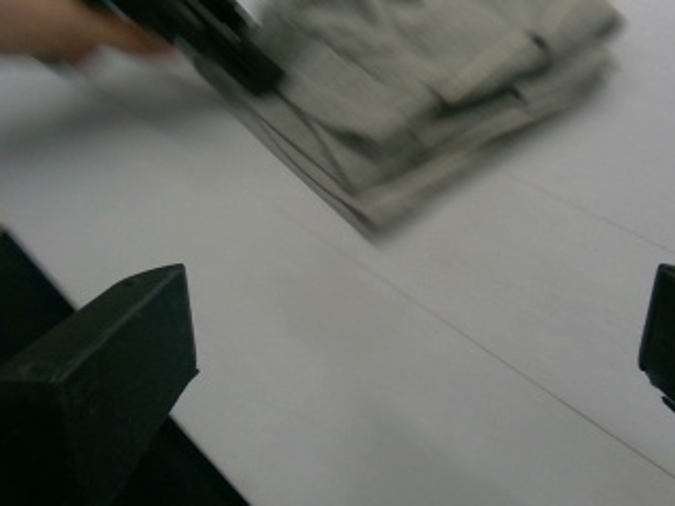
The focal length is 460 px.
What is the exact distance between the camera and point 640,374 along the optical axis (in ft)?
0.587

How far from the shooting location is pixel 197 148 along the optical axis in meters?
0.302

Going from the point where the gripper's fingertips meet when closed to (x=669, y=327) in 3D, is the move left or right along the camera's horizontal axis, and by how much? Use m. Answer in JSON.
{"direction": "right", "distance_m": 0.045}

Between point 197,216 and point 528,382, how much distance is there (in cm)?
19.6

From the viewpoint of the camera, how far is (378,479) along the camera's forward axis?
7.03 inches

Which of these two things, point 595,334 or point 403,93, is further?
point 403,93

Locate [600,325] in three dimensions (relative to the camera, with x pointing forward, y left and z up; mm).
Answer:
(193, -116, -32)

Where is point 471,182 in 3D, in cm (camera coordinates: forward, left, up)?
(24.7, -7.4, 3.9)

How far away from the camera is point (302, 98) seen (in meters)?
0.270

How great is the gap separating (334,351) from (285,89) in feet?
0.530

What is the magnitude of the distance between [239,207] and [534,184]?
0.540 feet

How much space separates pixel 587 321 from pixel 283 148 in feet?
0.625

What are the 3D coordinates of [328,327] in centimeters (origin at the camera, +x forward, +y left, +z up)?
(21.7, 0.4, -3.5)

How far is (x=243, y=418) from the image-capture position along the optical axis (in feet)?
0.665

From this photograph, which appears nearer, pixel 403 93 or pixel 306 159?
pixel 403 93

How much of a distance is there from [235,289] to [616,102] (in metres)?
0.245

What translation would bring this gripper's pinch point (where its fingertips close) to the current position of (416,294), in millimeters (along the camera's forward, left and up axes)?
(107, -21, -13)

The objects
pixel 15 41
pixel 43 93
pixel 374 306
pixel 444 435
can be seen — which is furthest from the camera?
pixel 43 93

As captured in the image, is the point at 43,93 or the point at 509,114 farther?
the point at 43,93

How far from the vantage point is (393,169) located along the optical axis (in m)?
0.240

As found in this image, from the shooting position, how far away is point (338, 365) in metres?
0.207

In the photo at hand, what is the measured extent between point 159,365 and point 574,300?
183mm

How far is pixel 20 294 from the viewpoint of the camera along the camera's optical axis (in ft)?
0.863

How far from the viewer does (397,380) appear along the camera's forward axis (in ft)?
0.650

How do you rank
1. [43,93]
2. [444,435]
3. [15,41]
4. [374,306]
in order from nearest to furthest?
[444,435], [374,306], [15,41], [43,93]

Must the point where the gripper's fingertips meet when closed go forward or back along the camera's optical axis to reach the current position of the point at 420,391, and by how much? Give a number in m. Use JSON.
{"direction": "forward", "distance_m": 0.082}

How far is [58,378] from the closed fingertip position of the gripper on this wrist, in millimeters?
74
